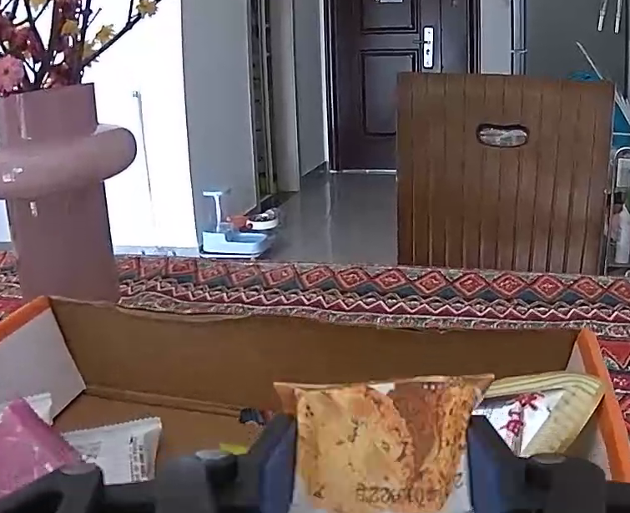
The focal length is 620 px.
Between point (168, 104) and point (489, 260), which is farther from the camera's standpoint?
point (168, 104)

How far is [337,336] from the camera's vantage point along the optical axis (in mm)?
326

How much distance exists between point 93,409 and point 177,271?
26.0 centimetres

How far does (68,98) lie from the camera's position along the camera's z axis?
0.45 metres

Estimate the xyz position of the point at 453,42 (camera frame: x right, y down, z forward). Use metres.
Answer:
(1.013, -1.622, 4.406)

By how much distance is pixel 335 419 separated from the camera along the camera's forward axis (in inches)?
5.46

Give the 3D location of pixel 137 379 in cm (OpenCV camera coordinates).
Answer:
(-11.3, 7.6, 37.7)

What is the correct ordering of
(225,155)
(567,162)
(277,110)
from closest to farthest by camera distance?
1. (567,162)
2. (225,155)
3. (277,110)

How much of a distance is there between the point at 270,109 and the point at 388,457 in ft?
12.41

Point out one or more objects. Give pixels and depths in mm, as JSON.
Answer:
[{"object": "orange cracker packet", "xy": [380, 449], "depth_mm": 132}]

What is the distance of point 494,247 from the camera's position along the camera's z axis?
109.4 cm

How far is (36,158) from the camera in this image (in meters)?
0.44

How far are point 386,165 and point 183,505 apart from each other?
4829 mm

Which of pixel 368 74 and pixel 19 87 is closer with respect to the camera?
pixel 19 87

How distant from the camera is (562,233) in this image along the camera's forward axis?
3.421 ft

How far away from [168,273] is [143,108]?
2.41m

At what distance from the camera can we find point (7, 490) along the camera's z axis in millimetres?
206

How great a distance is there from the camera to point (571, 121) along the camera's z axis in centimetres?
100.0
